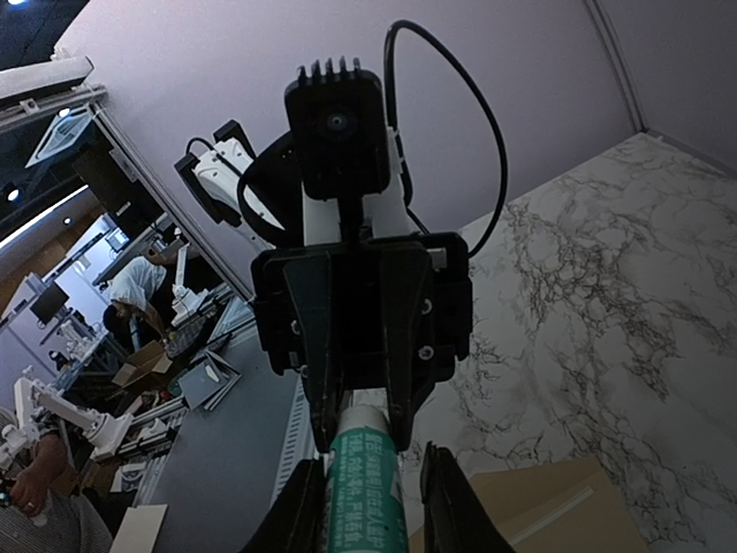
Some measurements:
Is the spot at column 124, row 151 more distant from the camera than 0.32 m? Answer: yep
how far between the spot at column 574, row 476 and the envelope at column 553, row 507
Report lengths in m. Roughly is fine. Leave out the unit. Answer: 0.04
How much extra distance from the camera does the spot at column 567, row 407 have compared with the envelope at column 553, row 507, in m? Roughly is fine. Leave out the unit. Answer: 0.07
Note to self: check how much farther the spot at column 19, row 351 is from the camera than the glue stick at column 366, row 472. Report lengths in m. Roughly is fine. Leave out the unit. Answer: 2.63
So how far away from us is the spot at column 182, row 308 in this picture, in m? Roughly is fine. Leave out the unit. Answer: 1.48
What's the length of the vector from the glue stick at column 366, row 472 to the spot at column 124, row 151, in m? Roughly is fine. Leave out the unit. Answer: 0.93
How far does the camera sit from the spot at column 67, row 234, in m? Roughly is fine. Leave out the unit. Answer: 3.92
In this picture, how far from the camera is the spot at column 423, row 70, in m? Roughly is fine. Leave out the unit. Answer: 0.70
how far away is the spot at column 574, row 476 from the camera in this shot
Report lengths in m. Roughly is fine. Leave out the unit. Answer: 0.30
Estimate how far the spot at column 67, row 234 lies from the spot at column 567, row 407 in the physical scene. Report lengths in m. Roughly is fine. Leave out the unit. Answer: 5.21
